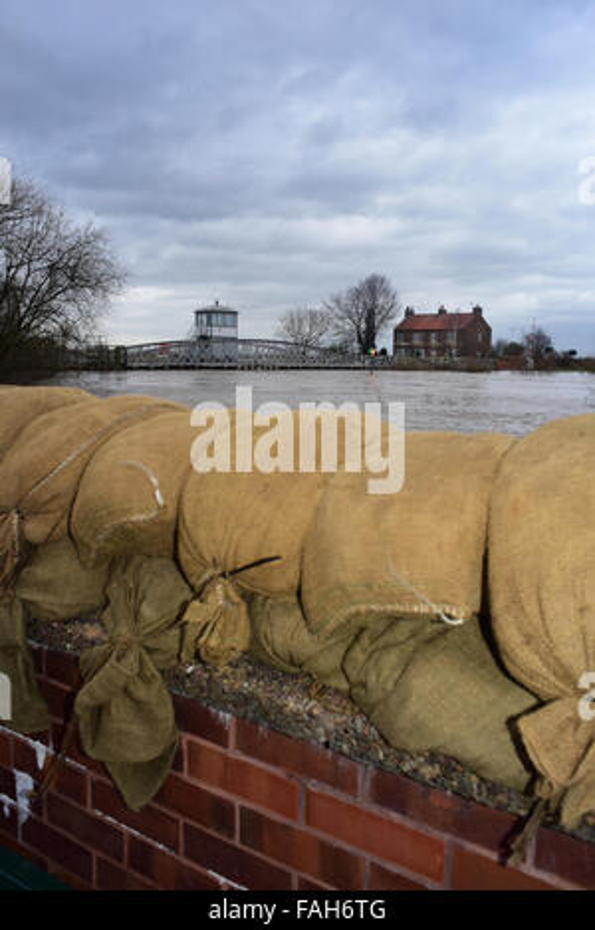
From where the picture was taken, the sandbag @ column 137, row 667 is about forty-six inches away.
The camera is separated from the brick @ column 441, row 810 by forty-two inches.
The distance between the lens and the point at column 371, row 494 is forty-four inches.
